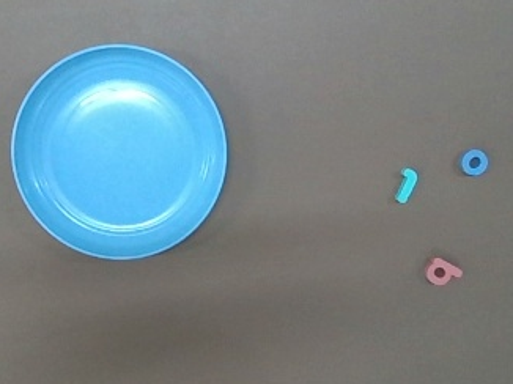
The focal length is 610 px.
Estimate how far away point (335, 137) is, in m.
0.581
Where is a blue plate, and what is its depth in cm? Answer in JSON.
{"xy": [118, 134], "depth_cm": 57.6}
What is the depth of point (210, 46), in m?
0.568
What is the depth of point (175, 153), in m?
0.577
